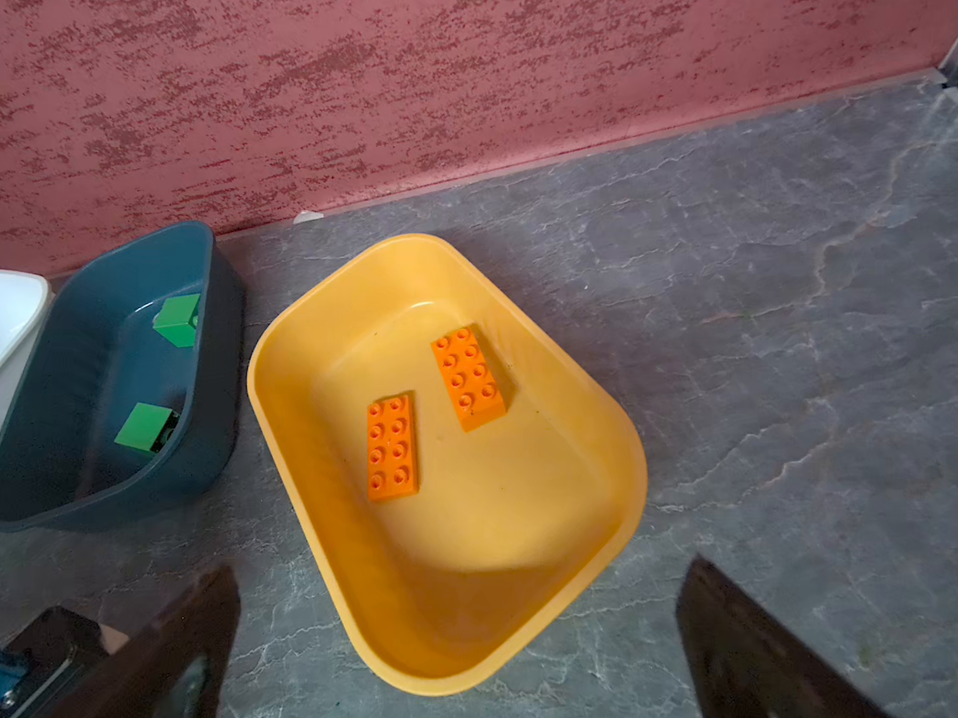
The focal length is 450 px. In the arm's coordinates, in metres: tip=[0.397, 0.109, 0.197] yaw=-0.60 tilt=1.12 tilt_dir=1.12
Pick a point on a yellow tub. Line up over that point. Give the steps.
Yellow tub: at (263, 374)
Going straight down, the gripper lands at: (529, 638)
Gap right in the picture ≈ -0.165 m
Gap up in the picture ≈ 0.146 m
Picture right, in the arm's axes = (cos(yaw), sin(yaw)) = (cos(-0.60), sin(-0.60)) = (0.825, -0.565)
Picture up, in the arm's axes = (-sin(yaw), cos(yaw)) = (0.565, 0.825)
Move = gap right · picture right + gap up · picture up = -0.165 · (0.825, -0.565) + 0.146 · (0.565, 0.825) = (-0.054, 0.214) m
Target = tip + move = (0.397, 0.109) + (-0.054, 0.214) = (0.343, 0.323) m
Length of the move = √((-0.054)² + 0.214²) = 0.221 m
Lined up before the move (within 0.02 m)? 0.221 ≥ 0.02, so no
